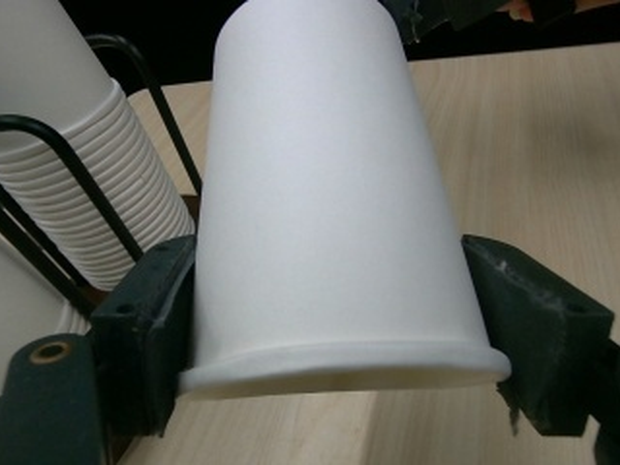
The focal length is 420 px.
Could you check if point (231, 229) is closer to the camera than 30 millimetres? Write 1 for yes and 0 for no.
0
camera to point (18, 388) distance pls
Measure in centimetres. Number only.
5
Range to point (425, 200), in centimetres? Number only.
7
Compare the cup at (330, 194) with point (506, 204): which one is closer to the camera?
cup at (330, 194)
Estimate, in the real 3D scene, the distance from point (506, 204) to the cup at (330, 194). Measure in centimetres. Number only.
21
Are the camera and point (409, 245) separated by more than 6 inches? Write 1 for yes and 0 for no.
0
